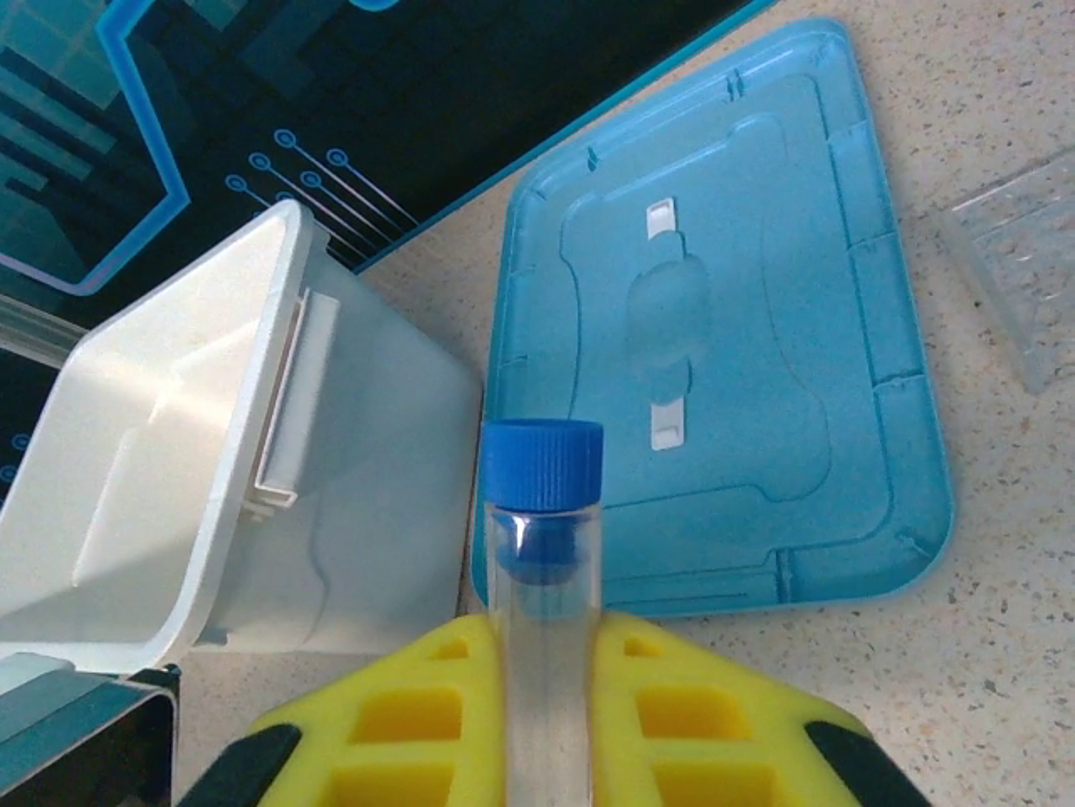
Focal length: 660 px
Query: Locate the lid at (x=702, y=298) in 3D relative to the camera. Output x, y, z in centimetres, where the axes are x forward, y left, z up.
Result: 36.3, -9.0, 6.2
